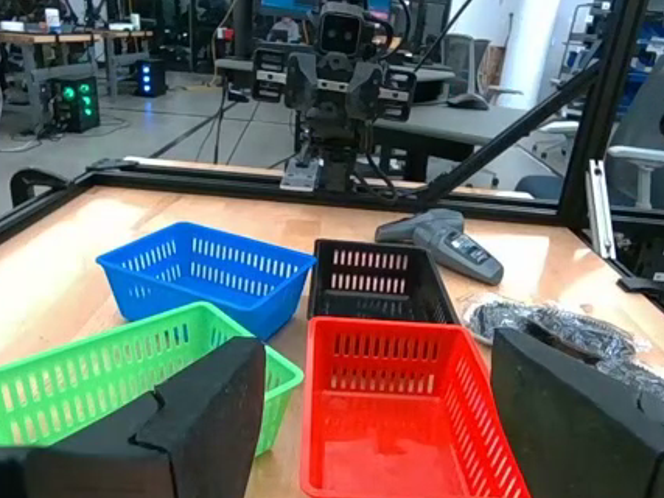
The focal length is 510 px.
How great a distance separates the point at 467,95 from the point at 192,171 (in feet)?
3.414

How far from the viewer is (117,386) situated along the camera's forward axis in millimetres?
322

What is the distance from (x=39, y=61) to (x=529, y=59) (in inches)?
138.69

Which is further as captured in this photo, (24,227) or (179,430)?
(24,227)

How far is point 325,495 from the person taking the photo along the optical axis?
0.228 meters

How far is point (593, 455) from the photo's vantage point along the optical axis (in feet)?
0.230

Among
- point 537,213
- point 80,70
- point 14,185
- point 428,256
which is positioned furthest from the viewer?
point 80,70

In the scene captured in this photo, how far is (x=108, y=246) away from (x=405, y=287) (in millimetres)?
338

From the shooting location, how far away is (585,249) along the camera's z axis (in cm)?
70.2

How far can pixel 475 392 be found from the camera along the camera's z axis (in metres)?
0.318

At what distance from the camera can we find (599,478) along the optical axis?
0.069 meters

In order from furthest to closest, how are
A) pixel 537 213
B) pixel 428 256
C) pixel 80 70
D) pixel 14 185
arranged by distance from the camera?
pixel 80 70 → pixel 537 213 → pixel 14 185 → pixel 428 256

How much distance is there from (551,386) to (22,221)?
2.168ft

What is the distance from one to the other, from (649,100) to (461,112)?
1.118 metres

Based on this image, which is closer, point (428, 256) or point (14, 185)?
point (428, 256)

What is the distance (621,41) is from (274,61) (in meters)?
0.482

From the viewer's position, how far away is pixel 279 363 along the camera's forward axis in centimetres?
30.2

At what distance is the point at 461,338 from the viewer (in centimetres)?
35.0

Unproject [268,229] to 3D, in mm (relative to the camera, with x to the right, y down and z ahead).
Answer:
(-85, -26, 668)

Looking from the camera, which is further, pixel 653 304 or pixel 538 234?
pixel 538 234

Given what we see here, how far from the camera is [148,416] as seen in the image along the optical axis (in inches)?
2.58

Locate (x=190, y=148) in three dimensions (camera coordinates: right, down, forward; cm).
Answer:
(-91.0, -64.3, 323.4)

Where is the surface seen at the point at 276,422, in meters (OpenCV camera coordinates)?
(-0.033, 0.103, 0.297)
